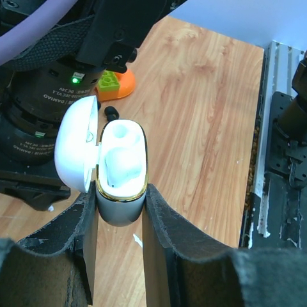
What's the depth to the spot at pixel (247, 150)? Use inches. Round it.
=> 18
Can you tell how far the charging case @ (122, 163) is from the camera? Use inches. Round it.
=> 4
The spot at pixel (256, 231) is it farther from camera than the spot at pixel (188, 226)?
=> Yep.
dist the charging case @ (122, 163) to the spot at pixel (247, 150)? Use inches. Round it.
=> 15
I'd like to know which is nearer the camera: the spot at pixel (295, 168) or the spot at pixel (28, 66).
=> spot at pixel (28, 66)
Depth reading at the spot at pixel (149, 223)? Use inches. Round it.
=> 4
What's the distance to the spot at pixel (161, 85) from the camera position? Use inches. Round it.
=> 20
